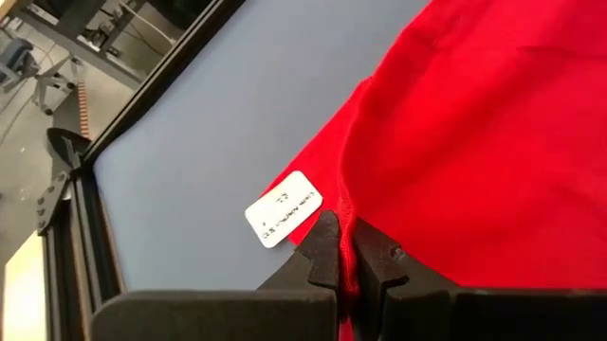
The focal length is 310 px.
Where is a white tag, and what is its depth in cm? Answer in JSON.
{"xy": [283, 208], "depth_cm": 22.4}
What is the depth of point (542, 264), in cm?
14.0
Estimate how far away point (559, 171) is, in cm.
14.7
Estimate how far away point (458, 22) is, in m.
0.193
